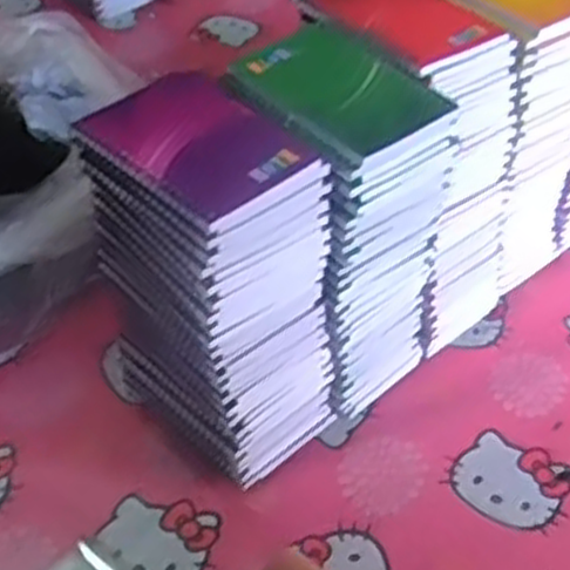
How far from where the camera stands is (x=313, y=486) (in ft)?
2.230

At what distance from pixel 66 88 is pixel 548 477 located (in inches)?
19.64

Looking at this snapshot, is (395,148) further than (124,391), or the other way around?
(124,391)

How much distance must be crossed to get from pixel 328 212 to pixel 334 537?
0.800 ft

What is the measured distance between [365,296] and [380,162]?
0.396 feet

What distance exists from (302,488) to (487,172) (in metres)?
0.268

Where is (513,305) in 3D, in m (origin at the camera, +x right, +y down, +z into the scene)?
(0.202, 0.018, 0.816)

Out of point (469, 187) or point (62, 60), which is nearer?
point (469, 187)

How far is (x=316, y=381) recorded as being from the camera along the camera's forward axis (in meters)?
0.665

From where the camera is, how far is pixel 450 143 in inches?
22.68

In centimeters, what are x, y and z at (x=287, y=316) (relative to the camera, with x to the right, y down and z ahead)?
(0.2, 2.0, 59.0)

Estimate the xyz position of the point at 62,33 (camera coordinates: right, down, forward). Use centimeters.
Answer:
(-18.2, -20.6, 76.9)

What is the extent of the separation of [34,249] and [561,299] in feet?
1.486

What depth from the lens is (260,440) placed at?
2.107 ft

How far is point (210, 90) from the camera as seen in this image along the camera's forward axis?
0.574 m

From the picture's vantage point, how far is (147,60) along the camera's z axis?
1201mm

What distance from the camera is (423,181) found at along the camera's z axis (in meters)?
0.584

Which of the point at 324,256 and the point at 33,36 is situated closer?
the point at 324,256

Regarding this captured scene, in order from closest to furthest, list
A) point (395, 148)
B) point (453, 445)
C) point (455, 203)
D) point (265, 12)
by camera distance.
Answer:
point (395, 148), point (455, 203), point (453, 445), point (265, 12)

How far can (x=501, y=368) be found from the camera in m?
0.759

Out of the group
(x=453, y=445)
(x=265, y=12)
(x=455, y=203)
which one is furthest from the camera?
(x=265, y=12)

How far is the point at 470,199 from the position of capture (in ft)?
2.208
